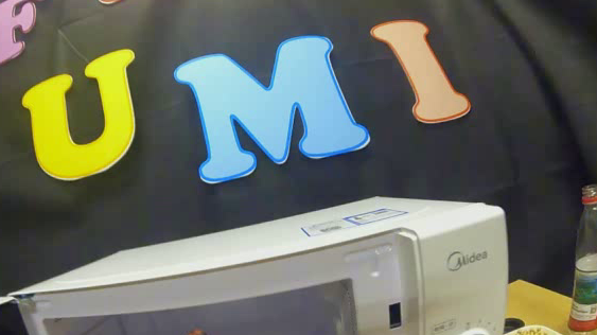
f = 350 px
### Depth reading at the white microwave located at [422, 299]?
Approx. 0.19 metres.

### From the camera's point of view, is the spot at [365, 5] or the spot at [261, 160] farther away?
The spot at [365, 5].

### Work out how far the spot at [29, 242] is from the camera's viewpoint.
Approx. 0.57 metres.

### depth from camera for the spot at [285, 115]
Approx. 0.68 metres.

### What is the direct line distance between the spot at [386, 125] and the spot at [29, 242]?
Approx. 0.82 metres.

